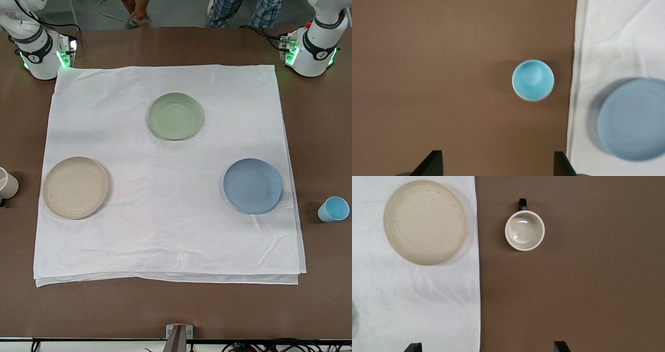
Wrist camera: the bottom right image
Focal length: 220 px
Could you tell me whether the gray plate at [425, 221] would fit into a gap 5 inches wide? Reply YES or NO. NO
What distance is the gray plate at [425, 221] from the camera at? Round it. Don't use digits. twenty-four inches
